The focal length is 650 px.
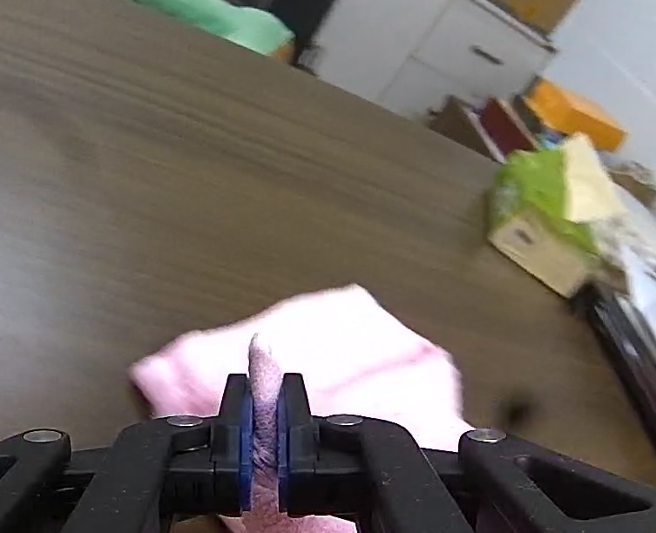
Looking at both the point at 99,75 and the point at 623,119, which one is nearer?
the point at 99,75

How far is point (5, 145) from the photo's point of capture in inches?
11.61

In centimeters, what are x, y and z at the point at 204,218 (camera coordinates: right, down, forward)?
(-6.7, -2.6, 34.9)

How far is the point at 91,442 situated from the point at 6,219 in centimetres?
11.3

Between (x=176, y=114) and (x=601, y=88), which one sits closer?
(x=176, y=114)

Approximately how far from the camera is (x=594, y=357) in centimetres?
51.5

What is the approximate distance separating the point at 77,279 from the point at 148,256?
0.04 meters

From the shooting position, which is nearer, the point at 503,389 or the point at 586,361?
the point at 503,389

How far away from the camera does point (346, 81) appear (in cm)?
163.5

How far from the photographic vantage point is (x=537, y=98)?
4.526 feet

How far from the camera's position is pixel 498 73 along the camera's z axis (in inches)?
67.13

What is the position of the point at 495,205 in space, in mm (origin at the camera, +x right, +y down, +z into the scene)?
(156, -55, 591)

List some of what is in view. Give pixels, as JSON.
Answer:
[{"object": "towel", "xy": [325, 344]}]

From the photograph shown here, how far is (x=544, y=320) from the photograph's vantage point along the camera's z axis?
508 millimetres

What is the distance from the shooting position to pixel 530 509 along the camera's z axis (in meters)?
0.08

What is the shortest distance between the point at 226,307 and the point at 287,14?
0.82 meters

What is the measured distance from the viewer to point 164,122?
1.295 feet

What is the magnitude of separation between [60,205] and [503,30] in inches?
62.26
